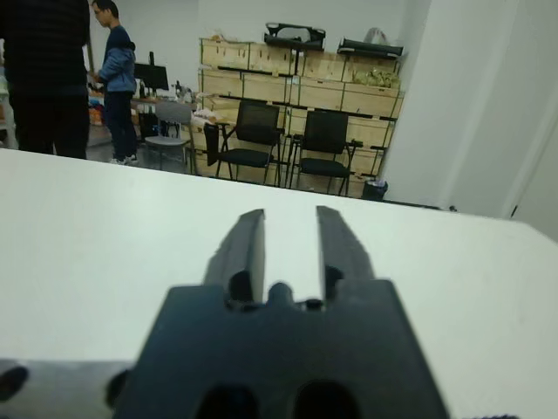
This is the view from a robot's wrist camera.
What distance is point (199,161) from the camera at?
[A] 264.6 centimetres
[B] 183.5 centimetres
[A] 264.6 centimetres
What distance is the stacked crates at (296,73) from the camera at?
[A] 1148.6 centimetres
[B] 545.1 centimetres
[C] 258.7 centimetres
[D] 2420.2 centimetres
[C] 258.7 centimetres
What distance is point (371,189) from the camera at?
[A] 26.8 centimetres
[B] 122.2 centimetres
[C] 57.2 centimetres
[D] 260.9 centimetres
[D] 260.9 centimetres
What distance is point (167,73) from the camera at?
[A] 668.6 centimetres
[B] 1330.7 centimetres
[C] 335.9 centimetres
[C] 335.9 centimetres
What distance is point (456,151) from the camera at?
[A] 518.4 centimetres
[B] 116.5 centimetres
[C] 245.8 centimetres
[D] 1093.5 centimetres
[C] 245.8 centimetres
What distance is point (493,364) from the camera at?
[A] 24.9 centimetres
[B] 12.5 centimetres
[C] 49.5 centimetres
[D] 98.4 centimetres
[A] 24.9 centimetres
